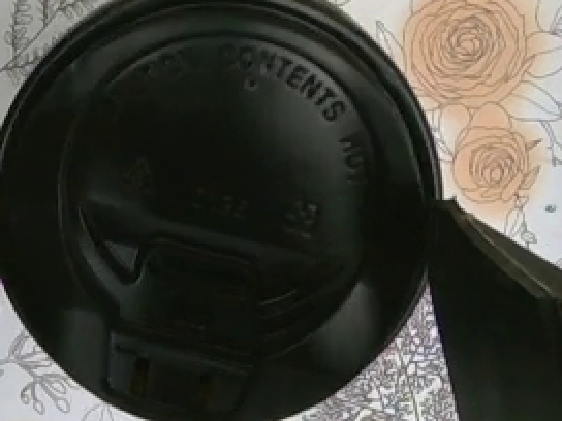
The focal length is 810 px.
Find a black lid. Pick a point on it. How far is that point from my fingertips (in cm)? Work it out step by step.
Where the fingertips would meet: pixel (212, 227), depth ≈ 14.9 cm
Black lid: pixel (215, 174), depth ≈ 14.7 cm
Forward = object depth − fingertip depth = 14.7 − 14.9 = -0.2 cm
Right of the fingertips ≈ 0.1 cm
Down from the fingertips ≈ -1.0 cm
Total distance = √(forward² + right² + down²) = √((-0.2)² + 0.1² + (-1.0)²) = 1.0 cm
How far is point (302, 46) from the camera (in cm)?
14.3
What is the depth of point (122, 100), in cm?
14.6
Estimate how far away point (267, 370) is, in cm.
15.4
